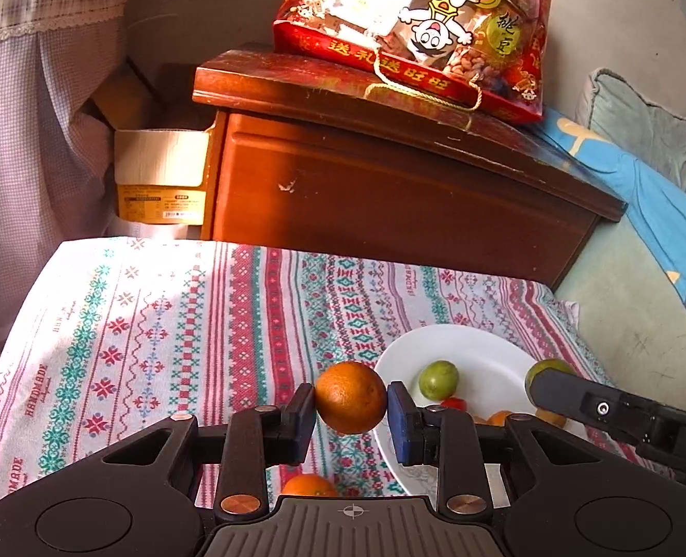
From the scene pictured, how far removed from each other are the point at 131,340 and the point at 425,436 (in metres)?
0.237

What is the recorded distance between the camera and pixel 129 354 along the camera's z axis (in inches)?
9.51

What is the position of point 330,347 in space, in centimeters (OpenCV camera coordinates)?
(-1.0, 5.4, 30.2)

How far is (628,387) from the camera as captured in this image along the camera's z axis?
34.8cm

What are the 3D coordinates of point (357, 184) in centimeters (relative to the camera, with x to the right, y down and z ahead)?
(1.3, -8.7, 35.2)

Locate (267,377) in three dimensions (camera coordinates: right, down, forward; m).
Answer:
(-0.054, 0.069, 0.262)

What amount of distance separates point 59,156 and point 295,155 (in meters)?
0.291

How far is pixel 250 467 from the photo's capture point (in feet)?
0.232

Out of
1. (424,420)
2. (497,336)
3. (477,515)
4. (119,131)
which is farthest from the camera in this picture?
(119,131)

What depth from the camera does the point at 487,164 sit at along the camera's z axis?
33.4 centimetres

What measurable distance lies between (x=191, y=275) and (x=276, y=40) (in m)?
0.367

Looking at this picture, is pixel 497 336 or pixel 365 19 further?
pixel 365 19

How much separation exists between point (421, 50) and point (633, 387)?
50.0 centimetres

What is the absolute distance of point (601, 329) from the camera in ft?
1.330

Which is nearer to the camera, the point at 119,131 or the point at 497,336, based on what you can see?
the point at 497,336

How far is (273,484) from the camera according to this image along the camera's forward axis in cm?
20.3

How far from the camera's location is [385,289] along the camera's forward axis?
37.7cm

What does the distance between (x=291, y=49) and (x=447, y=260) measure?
14.27 inches

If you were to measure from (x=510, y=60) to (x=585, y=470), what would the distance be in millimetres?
557

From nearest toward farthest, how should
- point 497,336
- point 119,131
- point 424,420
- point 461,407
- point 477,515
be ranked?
point 477,515 → point 424,420 → point 461,407 → point 497,336 → point 119,131

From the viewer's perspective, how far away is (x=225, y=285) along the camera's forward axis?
31.9cm

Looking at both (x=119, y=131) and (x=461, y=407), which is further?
(x=119, y=131)

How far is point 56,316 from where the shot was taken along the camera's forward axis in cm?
23.7
